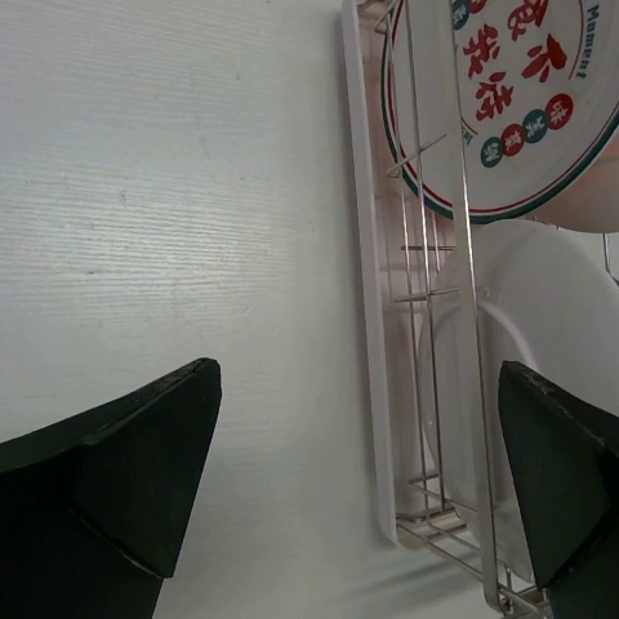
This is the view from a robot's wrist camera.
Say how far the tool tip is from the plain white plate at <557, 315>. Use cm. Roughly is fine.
12 cm
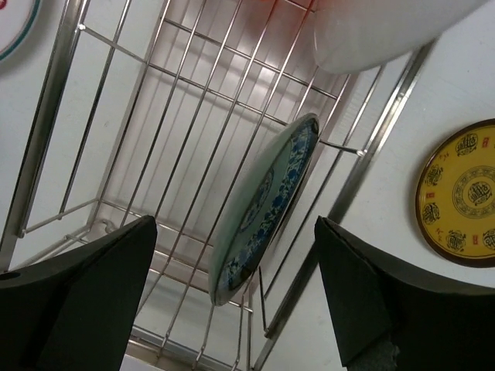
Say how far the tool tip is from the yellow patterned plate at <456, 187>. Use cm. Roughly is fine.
26 cm
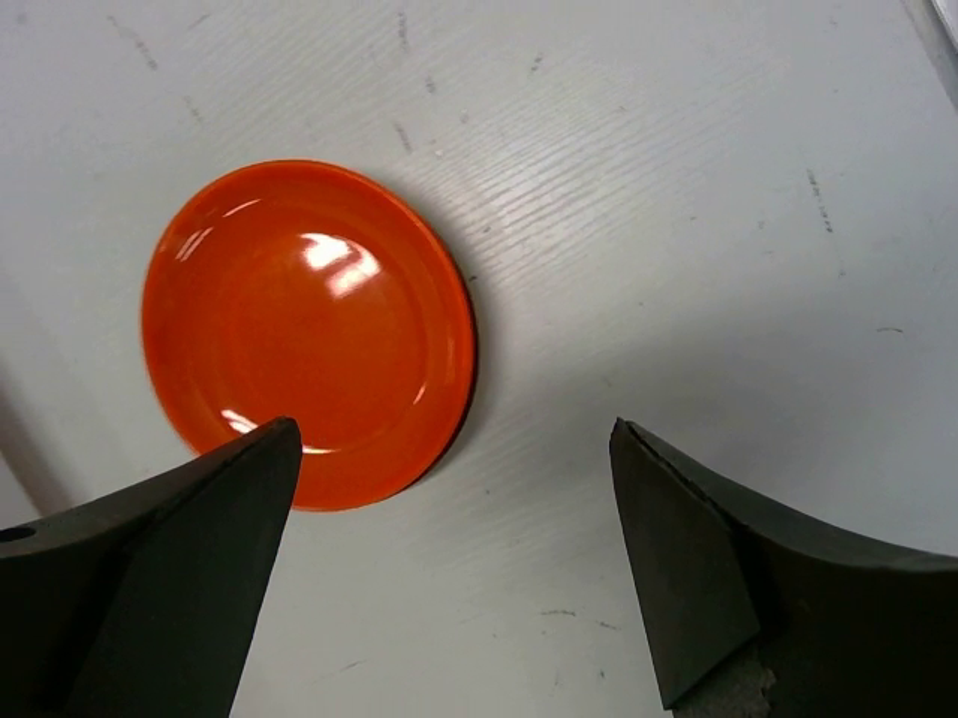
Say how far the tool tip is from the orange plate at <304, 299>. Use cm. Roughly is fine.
14 cm
